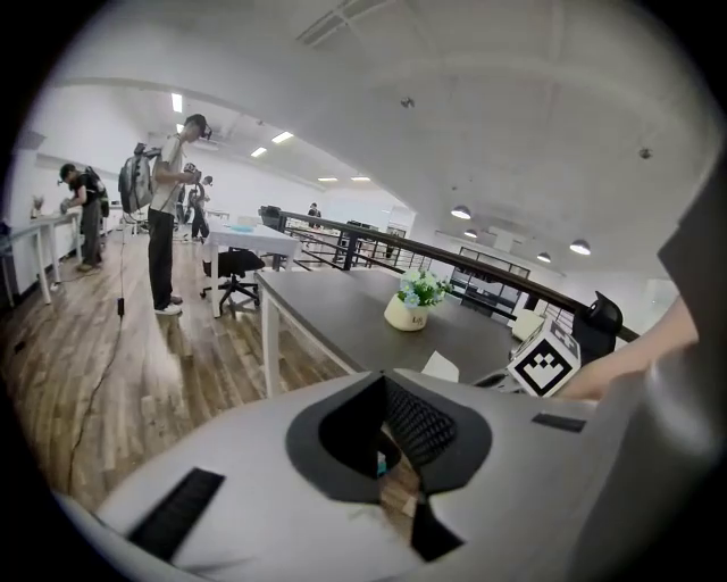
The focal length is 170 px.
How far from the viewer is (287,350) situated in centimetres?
115.4

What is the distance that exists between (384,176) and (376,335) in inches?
137.24

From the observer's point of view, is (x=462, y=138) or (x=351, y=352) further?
(x=462, y=138)

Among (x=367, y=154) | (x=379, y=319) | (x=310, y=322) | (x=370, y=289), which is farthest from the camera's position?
(x=367, y=154)

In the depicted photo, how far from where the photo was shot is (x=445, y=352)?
1.269 ft

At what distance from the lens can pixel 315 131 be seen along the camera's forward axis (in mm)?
1746

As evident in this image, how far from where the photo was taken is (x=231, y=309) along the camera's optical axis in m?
1.316

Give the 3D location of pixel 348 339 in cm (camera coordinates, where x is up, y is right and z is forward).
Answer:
(-11.3, -5.9, 35.0)

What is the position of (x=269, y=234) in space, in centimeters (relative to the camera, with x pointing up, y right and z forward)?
(47.3, -98.3, 140.7)

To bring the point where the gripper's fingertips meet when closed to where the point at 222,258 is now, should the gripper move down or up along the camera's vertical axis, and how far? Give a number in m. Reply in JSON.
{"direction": "up", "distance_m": 0.310}

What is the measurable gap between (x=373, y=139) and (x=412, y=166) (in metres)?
1.146

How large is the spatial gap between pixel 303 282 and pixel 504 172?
13.736 feet

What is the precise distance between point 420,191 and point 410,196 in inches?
11.24

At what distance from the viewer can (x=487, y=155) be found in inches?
92.93

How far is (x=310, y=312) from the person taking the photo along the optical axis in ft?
1.337

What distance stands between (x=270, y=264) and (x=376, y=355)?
115.93 inches

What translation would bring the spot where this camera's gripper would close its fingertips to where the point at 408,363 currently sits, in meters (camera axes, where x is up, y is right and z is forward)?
(-0.101, 0.057, 0.213)

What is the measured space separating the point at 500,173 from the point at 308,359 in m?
4.447

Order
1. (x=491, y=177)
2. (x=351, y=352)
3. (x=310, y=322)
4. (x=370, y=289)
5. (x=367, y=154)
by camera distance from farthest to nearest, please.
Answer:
(x=491, y=177)
(x=367, y=154)
(x=370, y=289)
(x=310, y=322)
(x=351, y=352)

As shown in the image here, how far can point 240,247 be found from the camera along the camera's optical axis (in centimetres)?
111.3

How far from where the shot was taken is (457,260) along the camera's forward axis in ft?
3.284

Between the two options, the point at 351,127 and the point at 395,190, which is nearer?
the point at 351,127

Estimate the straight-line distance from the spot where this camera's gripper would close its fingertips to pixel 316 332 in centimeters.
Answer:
28.2

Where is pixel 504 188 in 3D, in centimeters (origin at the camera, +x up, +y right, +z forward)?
(224.8, 295.7, 307.8)

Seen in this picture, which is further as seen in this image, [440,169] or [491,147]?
[440,169]

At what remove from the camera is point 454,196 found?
4.157 m

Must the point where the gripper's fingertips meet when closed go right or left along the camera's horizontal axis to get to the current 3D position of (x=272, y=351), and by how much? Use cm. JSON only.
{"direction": "left", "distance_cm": 44.5}
